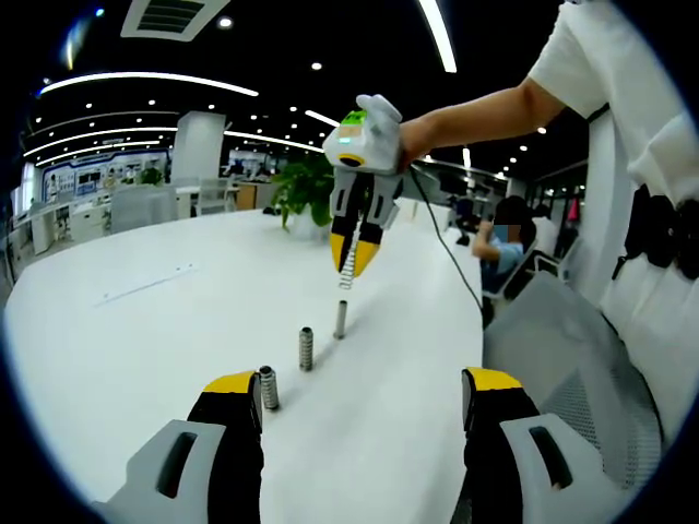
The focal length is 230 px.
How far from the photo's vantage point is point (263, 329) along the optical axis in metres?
0.311

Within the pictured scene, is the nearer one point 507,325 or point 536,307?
point 536,307

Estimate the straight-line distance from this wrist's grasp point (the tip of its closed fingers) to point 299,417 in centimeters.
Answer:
13.4

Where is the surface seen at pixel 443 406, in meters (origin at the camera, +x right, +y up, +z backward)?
(0.099, -0.164, -0.221)

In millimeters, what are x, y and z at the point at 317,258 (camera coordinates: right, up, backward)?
(-114, 22, -628)

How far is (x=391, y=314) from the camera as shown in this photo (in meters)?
0.407

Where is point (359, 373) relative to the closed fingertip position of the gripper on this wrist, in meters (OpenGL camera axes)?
(-0.002, -0.074, -0.148)

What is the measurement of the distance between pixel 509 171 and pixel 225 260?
6.525 meters

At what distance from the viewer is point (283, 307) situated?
14.80 inches

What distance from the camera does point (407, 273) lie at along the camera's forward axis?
619 mm

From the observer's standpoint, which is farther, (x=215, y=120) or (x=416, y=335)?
(x=215, y=120)

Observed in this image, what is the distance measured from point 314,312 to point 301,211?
1.551 feet

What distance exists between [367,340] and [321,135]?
6.471m

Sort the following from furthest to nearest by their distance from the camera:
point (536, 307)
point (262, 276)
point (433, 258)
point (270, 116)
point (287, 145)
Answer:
point (287, 145)
point (270, 116)
point (433, 258)
point (262, 276)
point (536, 307)

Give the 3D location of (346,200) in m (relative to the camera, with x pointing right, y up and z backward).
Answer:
(-0.015, 0.081, -0.277)

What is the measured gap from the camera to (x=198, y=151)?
12.935 feet

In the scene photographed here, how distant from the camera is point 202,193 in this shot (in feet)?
7.815

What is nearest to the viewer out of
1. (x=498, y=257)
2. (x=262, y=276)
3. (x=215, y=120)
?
(x=262, y=276)

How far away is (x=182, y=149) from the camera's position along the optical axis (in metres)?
3.562

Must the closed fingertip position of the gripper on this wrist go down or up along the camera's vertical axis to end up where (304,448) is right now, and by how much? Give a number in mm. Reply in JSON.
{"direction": "down", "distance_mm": 106}

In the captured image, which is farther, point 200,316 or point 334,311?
point 334,311

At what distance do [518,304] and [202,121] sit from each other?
6.258m

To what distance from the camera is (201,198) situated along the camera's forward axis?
2.378 metres

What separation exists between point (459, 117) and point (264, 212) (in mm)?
1108

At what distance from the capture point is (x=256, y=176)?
5558 mm

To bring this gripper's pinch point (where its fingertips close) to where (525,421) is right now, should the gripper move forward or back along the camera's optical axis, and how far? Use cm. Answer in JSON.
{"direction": "back", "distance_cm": 6.2}

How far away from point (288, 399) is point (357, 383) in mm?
82
